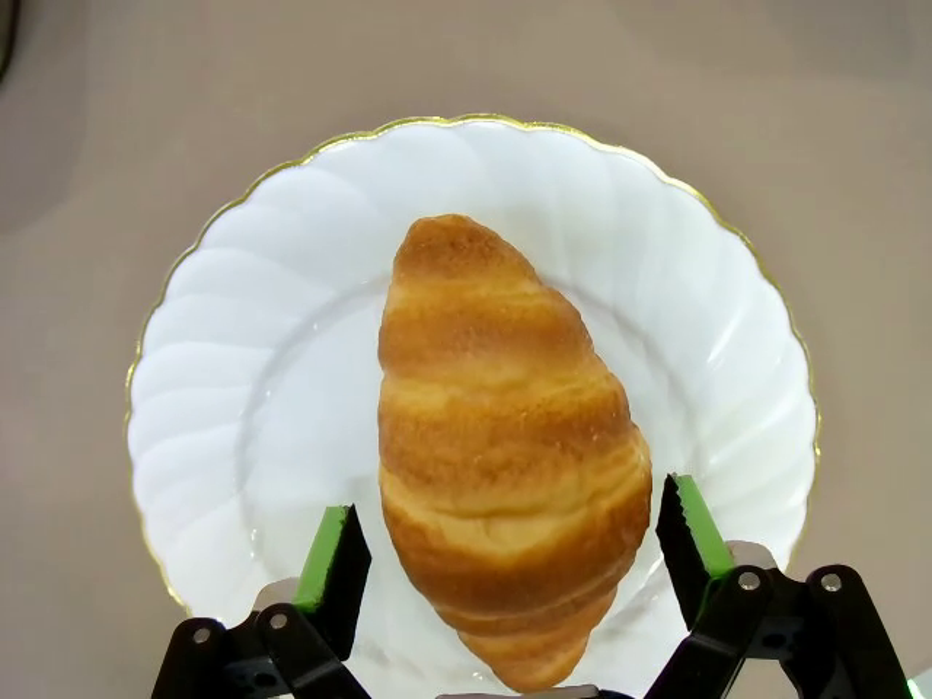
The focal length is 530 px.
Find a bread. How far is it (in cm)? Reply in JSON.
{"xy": [516, 469], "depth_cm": 11.2}
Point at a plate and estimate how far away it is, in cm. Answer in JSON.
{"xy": [254, 379], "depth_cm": 14.8}
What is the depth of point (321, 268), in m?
0.14
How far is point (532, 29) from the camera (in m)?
0.13
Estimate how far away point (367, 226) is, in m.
0.14
